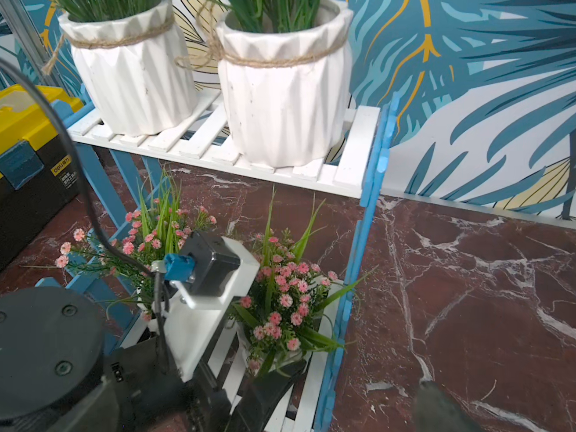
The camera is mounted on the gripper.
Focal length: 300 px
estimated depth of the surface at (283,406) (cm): 34.4
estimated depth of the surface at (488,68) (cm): 47.4
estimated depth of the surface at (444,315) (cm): 44.2
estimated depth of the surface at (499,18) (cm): 43.5
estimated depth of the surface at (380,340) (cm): 41.7
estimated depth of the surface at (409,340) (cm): 41.8
